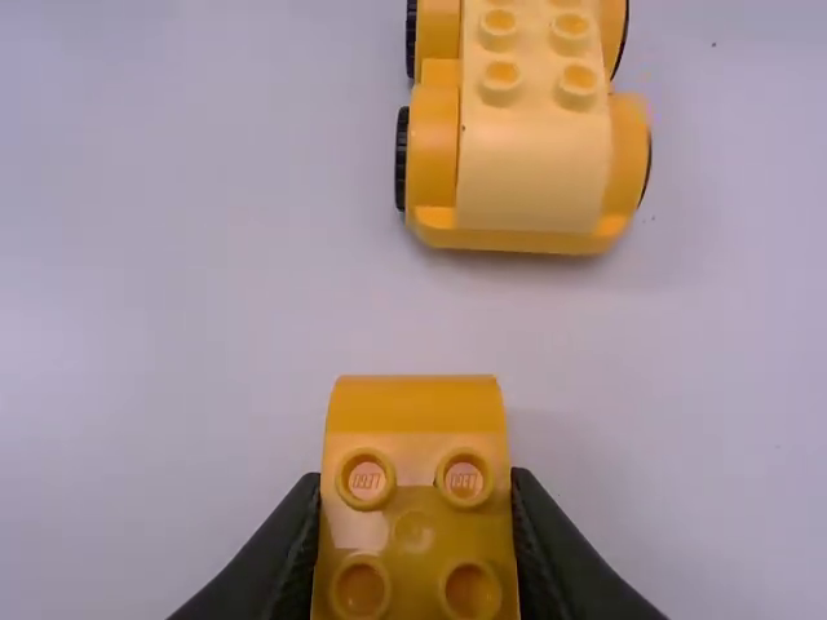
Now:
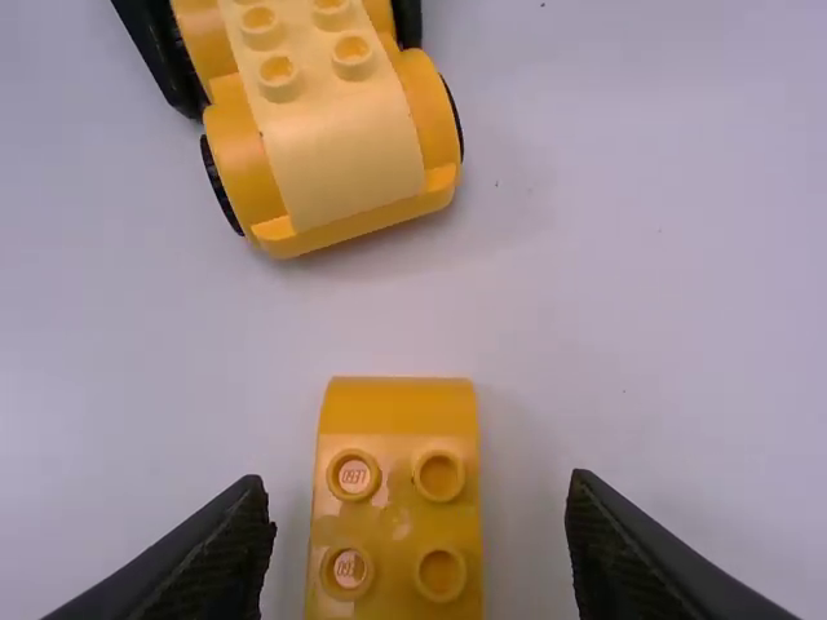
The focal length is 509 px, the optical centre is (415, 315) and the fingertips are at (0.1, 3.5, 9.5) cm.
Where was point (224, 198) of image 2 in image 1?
[401, 170]
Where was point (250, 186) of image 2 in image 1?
[430, 170]
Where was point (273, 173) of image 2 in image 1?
[458, 167]
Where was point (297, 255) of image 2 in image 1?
[448, 248]
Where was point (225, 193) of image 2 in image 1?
[405, 167]
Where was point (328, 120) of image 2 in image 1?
[531, 137]
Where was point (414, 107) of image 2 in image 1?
[614, 152]
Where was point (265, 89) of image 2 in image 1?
[481, 88]
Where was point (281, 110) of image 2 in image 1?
[489, 112]
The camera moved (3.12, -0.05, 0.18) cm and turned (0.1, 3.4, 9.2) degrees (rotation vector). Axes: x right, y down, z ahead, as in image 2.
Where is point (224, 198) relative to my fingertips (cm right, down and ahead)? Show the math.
In image 1: (401, 170)
Lens distortion: small
Corrected for the turn = (401, 170) rotated by (-0.1, -3.4, -9.2) degrees = (348, 177)
Shift in x = 348 - 224 = 124 px
Pixels from centre = 348 - 415 = -67 px
Depth = (focal length · move right - pixels from centre · move ahead) / shift = (509 · 3.12 - (-67) · 0.18) / 124 = (1588.08 - (-12.06)) / 124 = 1600.14 / 124 = 12.9 cm
Right of the camera = (x - centre x) · depth / focal length = (224 - 415) · 12.9 / 509 = -4.8 cm
Down from the camera = (y - centre y) · depth / focal length = (198 - 315) · 12.9 / 509 = -3.0 cm
From the fingertips = (right, down, depth) - fingertips = (-4.8, -3.0, 12.9) - (0.1, 3.5, 9.5) = (-4.9, -6.5, 3.4) cm
Would closing now pinch that exact spot? no
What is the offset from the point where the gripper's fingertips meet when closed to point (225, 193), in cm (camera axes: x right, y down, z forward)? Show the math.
In image 1: (405, 167)
Lens distortion: small
Corrected for the turn = (405, 167) rotated by (-0.1, -3.4, -9.2) degrees = (351, 173)
Shift in x = 351 - 225 = 126 px
Pixels from centre = 351 - 415 = -64 px
Depth = (focal length · move right - pixels from centre · move ahead) / shift = (509 · 3.12 - (-64) · 0.18) / 126 = (1588.08 - (-11.52)) / 126 = 1599.6 / 126 = 12.7 cm
Right of the camera = (x - centre x) · depth / focal length = (225 - 415) · 12.7 / 509 = -4.7 cm
Down from the camera = (y - centre y) · depth / focal length = (193 - 315) · 12.7 / 509 = -3.0 cm
From the fingertips = (right, down, depth) - fingertips = (-4.7, -3.0, 12.7) - (0.1, 3.5, 9.5) = (-4.8, -6.5, 3.2) cm
Would closing now pinch that exact spot? no
